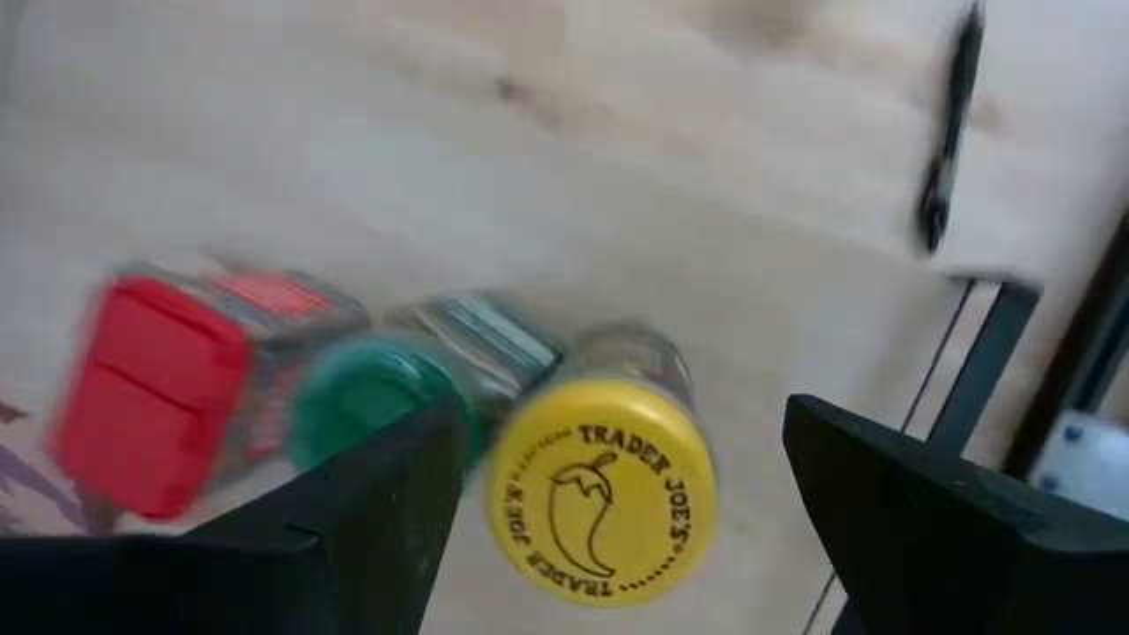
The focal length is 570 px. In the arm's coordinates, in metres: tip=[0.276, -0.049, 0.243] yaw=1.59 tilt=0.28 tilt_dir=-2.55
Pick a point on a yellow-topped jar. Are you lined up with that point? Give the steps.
Yellow-topped jar: pixel (602, 503)
Spot straight below the gripper: (632, 409)
Offset right in the picture ≈ -0.005 m
Offset up in the picture ≈ -0.020 m
Picture right, in the arm's axes = (cos(yaw), sin(yaw)) = (cos(1.59), sin(1.59)) = (-0.019, 1.000)
Picture up, in the arm's axes = (-sin(yaw), cos(yaw)) = (-1.000, -0.019)
Move = offset right * picture right + offset up * picture up = -0.005 * (-0.019, 1.000) + (-0.020) * (-1.000, -0.019) = (0.020, -0.005) m
New position = tip + move = (0.276, -0.049) + (0.020, -0.005) = (0.296, -0.054) m
Length of the move = sqrt(0.020^2 + (-0.005)^2) = 0.021 m
Lined up (within 0.02 m)? 0.021 >= 0.02, so no
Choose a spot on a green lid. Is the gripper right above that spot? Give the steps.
Green lid: pixel (385, 373)
Spot straight below the gripper: (632, 409)
Offset right in the picture ≈ -0.058 m
Offset up in the picture ≈ 0.003 m
Picture right, in the arm's axes = (cos(yaw), sin(yaw)) = (cos(1.59), sin(1.59)) = (-0.019, 1.000)
Picture up, in the arm's axes = (-sin(yaw), cos(yaw)) = (-1.000, -0.019)
Move = offset right * picture right + offset up * picture up = -0.058 * (-0.019, 1.000) + 0.003 * (-1.000, -0.019) = (-0.002, -0.058) m
New position = tip + move = (0.276, -0.049) + (-0.002, -0.058) = (0.274, -0.107) m
Length of the move = sqrt((-0.002)^2 + (-0.058)^2) = 0.058 m
Lined up (within 0.02 m)? 0.058 >= 0.02, so no
